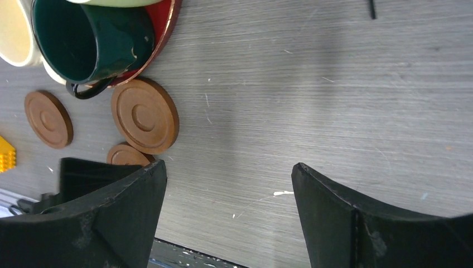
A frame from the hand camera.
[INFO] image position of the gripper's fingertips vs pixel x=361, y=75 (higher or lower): lower
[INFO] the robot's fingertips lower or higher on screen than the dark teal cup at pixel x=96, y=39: lower
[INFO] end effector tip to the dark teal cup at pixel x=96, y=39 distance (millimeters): 171
